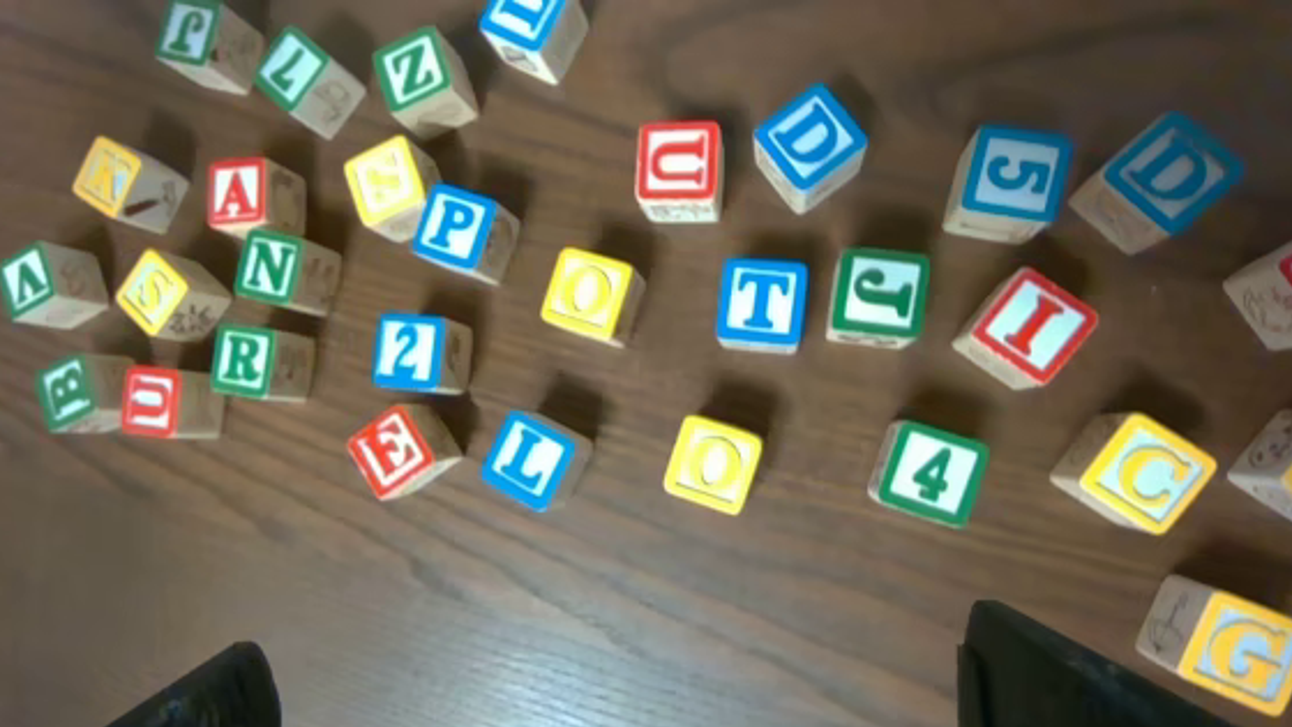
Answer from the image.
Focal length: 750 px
Question: Quick one: is the yellow block located at (718, 451) under 50 millimeters wide?
Answer: Yep

Question: Distance, the cube located at (810, 137) to the yellow block located at (718, 451) (millimeters)?
Answer: 118 millimeters

